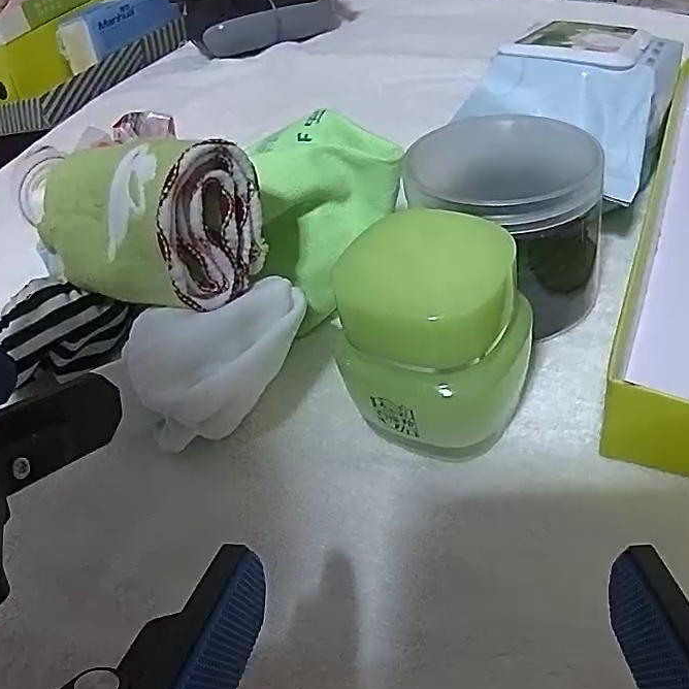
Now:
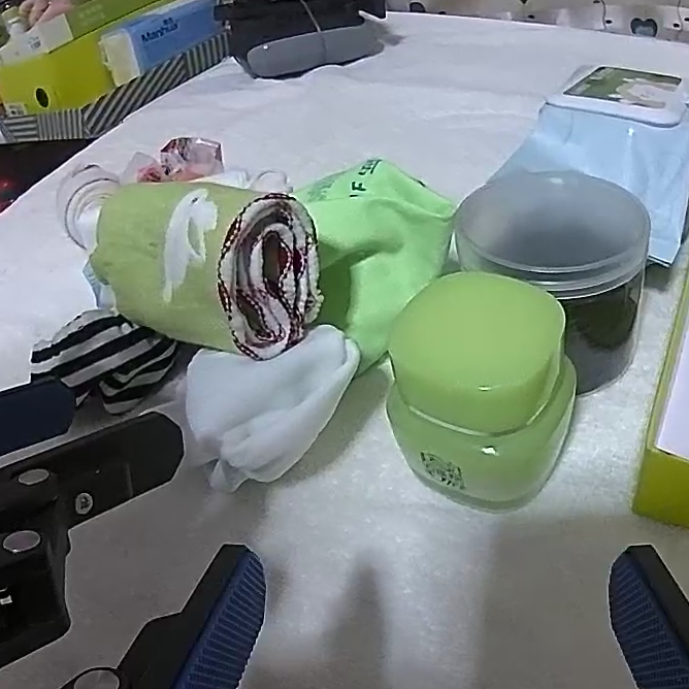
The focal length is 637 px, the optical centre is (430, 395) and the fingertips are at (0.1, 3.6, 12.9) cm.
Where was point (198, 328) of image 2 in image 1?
[142, 286]
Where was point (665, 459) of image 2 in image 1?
[631, 391]
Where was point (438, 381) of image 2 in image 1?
[385, 315]
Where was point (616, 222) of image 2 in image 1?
[569, 157]
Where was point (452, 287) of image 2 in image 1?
[398, 223]
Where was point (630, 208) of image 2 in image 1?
[584, 144]
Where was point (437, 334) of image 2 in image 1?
[383, 268]
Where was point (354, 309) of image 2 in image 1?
[303, 262]
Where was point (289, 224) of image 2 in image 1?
[229, 170]
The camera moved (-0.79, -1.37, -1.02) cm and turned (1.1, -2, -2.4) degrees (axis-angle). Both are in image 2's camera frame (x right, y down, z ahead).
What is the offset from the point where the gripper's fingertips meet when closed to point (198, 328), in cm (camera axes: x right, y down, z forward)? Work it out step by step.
Same point in image 1: (142, 286)
Lens distortion: too large to triangulate
Estimated depth ≈ 20.5 cm
Right of the camera ≈ -7.9 cm
Down from the camera ≈ -2.3 cm
Offset = (right, down, depth) − fingertips = (-7.9, -2.3, 20.5) − (0.1, 3.6, 12.9) = (-8.0, -5.9, 7.6) cm
Is that point where the fingertips would close? no
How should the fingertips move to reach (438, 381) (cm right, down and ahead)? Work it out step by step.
Same point in image 1: (385, 315)
Lens distortion: small
Without the rotation = (385, 315) rotated by (-1.1, 2, 2.4) degrees = (410, 326)
Parallax in y = 326 − 381 = -55 px
Pixels from centre = 326 − 395 = -69 px
Depth = (focal length × move down − pixels from centre × move ahead) ÷ parallax = (637 × (-1.37) − (-69) × (-1.02)) ÷ (-55) = (-872.69 − 70.38) ÷ (-55) = -943.07 ÷ (-55) = 17.1 cm
Right of the camera = (x − centre x) × depth ÷ focal length = (438 − 430) × 17.1 ÷ 637 = 0.2 cm
Down from the camera = (y − centre y) × depth ÷ focal length = (381 − 395) × 17.1 ÷ 637 = -0.4 cm
Offset = (right, down, depth) − fingertips = (0.2, -0.4, 17.1) − (0.1, 3.6, 12.9) = (0.1, -4.0, 4.2) cm
Is that point where the fingertips would close? no
